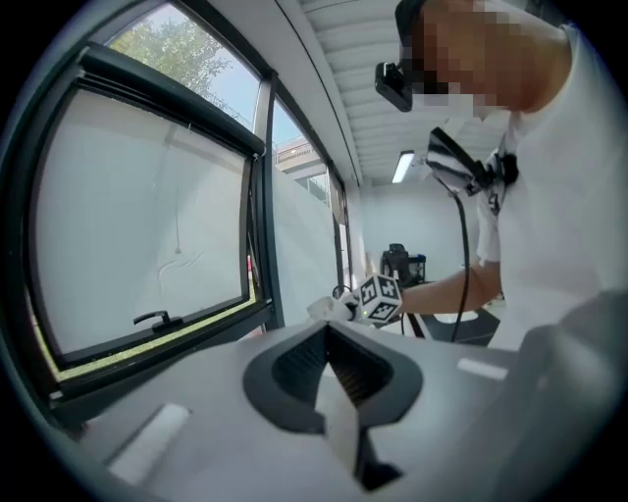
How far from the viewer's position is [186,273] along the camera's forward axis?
39.4 centimetres

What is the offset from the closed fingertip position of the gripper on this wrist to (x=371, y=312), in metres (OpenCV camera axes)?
(0.101, 0.074, 0.165)

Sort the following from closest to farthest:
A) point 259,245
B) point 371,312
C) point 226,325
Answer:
point 371,312, point 226,325, point 259,245

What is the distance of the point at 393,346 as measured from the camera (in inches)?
2.48

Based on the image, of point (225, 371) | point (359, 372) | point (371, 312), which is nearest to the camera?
point (225, 371)

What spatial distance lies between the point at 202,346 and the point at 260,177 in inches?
26.35

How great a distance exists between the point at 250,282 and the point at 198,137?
621 mm

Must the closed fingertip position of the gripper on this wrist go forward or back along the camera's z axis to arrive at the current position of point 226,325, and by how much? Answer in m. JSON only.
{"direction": "forward", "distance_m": 0.317}

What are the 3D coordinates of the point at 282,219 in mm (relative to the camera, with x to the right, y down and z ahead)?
(-189, -162, 777)

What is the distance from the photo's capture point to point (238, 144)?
0.502 m

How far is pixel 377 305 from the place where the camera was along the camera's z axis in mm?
267

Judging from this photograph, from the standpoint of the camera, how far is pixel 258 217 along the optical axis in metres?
0.594

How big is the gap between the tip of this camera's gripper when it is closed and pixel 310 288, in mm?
926

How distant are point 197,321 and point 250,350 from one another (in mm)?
531

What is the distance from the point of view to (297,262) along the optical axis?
0.895 meters

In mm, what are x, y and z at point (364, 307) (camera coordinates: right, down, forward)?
(98, 121, 288)

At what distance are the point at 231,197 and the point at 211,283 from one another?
0.348 meters

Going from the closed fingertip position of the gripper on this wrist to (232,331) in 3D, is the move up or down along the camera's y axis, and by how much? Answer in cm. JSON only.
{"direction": "down", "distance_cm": 23.3}

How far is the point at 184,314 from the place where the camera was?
36.7 cm

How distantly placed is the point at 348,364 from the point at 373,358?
0.087ft

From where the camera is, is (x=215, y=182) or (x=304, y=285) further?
(x=304, y=285)

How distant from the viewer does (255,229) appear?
0.592 m

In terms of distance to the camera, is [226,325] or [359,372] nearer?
[359,372]

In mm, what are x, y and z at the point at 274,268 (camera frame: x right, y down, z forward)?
(-185, 83, 623)

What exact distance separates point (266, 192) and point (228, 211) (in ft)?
0.591

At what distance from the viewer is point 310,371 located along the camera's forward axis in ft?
0.257

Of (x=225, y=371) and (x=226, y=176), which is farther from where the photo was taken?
(x=226, y=176)
